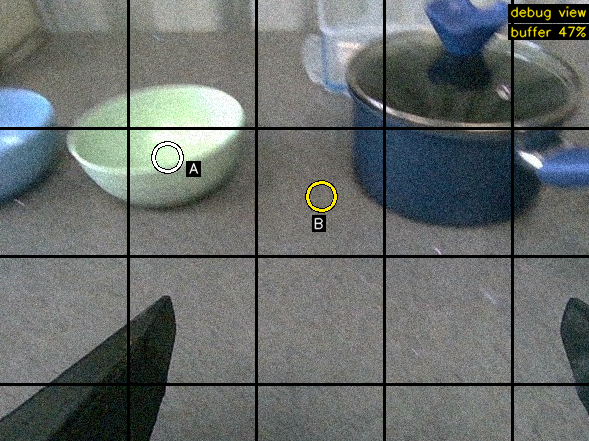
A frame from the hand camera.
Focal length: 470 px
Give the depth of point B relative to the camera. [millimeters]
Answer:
about 429 millimetres
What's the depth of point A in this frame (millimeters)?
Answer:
about 474 millimetres
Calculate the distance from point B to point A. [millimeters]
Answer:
about 162 millimetres
